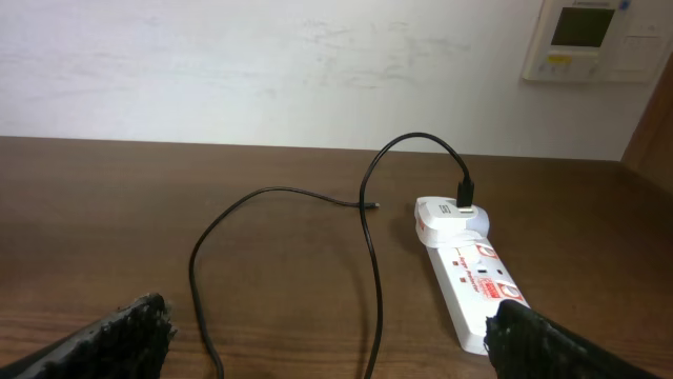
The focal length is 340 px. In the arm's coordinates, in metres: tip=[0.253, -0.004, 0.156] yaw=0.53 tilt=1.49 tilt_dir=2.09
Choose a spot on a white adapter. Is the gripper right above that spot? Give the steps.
White adapter: pixel (475, 280)
Going straight down, the gripper lands: below the image
Gap right in the image: about 0.135 m
Gap up in the image: about 0.165 m
Image right, in the arm's axes = (cos(yaw), sin(yaw)) = (cos(0.53), sin(0.53)) = (0.863, 0.506)
Image up, in the arm's axes = (-sin(yaw), cos(yaw)) = (-0.506, 0.863)
Move = gap right * image right + gap up * image up = 0.135 * (0.863, 0.506) + 0.165 * (-0.506, 0.863) = (0.033, 0.211) m
Goal = tip + move = (0.253, -0.004) + (0.033, 0.211) = (0.286, 0.207) m
Distance to move = sqrt(0.033^2 + 0.211^2) = 0.214 m
Lined up (within 0.02 m)? 0.214 >= 0.02, so no
